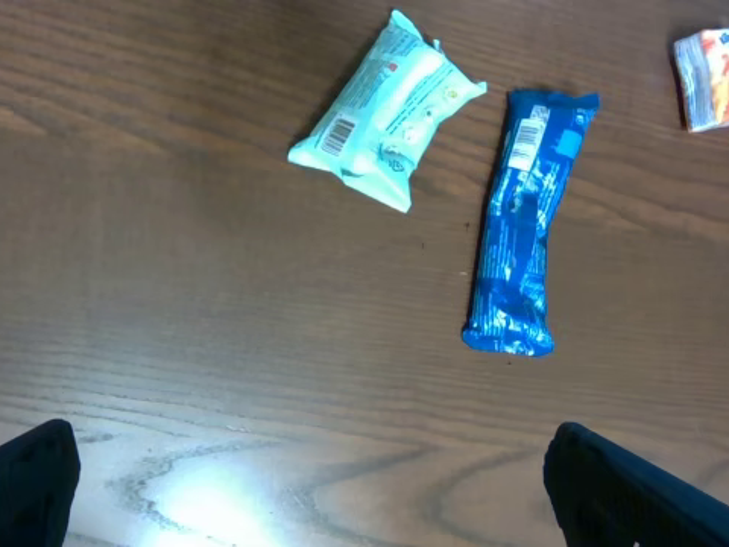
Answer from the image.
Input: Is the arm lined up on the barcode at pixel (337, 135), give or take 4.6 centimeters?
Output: Yes
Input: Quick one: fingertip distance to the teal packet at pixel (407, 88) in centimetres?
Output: About 27.6 centimeters
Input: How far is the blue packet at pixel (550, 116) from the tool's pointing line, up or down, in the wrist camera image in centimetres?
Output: Up: 2.1 centimeters
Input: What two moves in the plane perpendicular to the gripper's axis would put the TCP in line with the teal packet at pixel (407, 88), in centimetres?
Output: Right: 6.3 centimeters, up: 4.0 centimeters
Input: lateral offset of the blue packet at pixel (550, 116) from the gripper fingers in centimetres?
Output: Right: 16.8 centimeters
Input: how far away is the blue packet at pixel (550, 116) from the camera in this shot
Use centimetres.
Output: About 34.2 centimeters
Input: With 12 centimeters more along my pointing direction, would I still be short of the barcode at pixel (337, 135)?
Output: Yes
